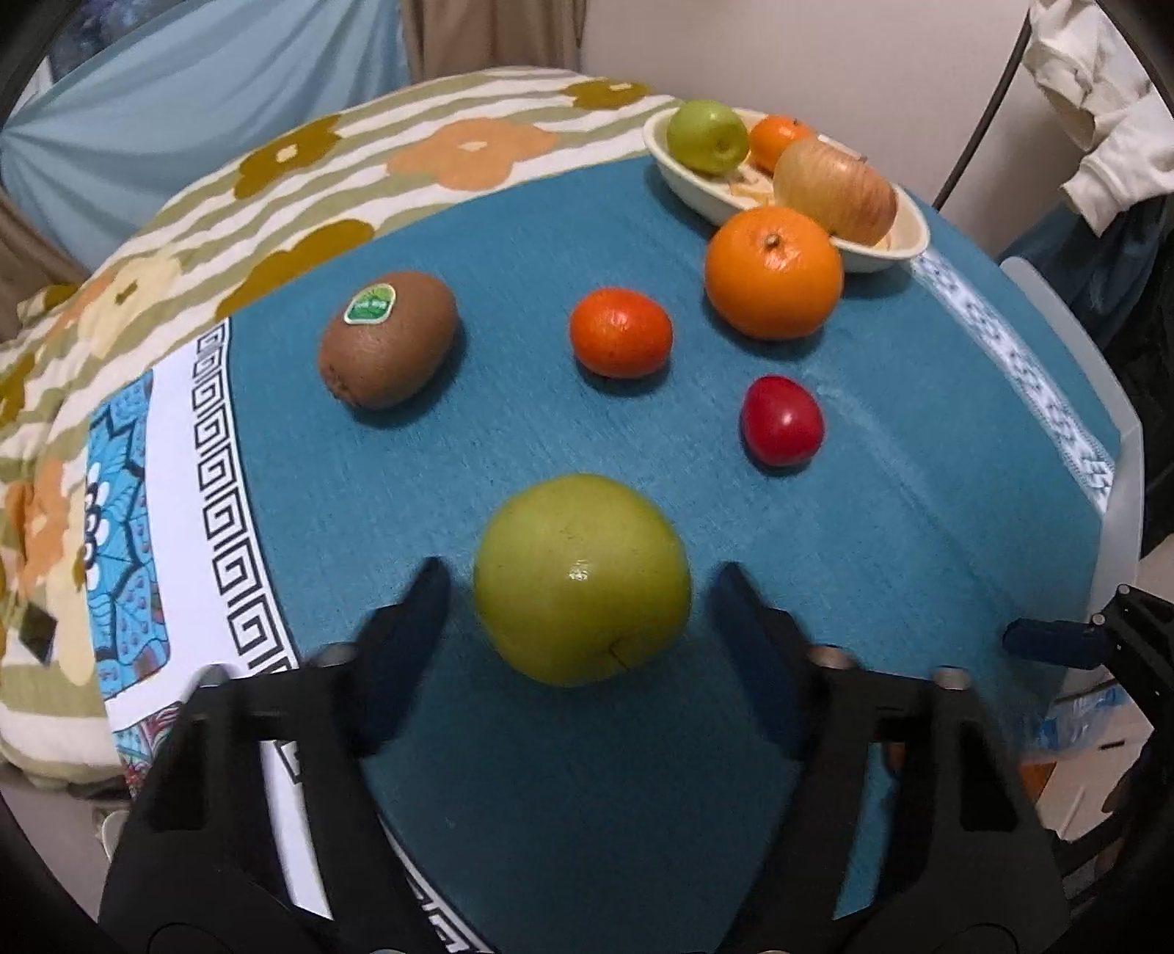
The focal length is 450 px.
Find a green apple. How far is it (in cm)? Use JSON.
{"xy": [580, 571], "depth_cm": 9.2}
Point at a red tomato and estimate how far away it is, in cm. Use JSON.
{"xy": [780, 415], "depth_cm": 14.3}
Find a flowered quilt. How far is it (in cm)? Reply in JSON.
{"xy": [393, 160], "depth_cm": 60.9}
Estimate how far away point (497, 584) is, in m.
0.094
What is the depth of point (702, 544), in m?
0.144
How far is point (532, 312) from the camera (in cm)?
19.2
